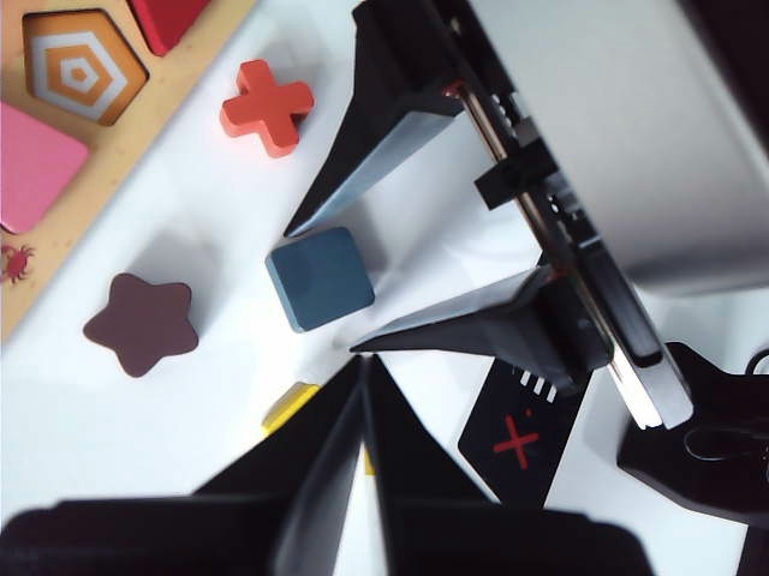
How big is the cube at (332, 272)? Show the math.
Physical size: about 3.8 cm
Edges: (279, 295), (363, 260)
Size in pixels = sqrt((363 - 279)^2 + (295 - 260)^2) = 91 px
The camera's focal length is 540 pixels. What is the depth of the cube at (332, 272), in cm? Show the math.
Distance = focal length * physical size / size in pixels = 540 * 3.8 / 91 = 22.5 cm
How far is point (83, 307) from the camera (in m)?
0.192
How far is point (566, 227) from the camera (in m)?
0.146
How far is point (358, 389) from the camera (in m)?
0.103
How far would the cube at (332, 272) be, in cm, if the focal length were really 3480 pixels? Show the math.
Distance = focal length * physical size / size in pixels = 3480 * 3.8 / 91 = 145.3 cm
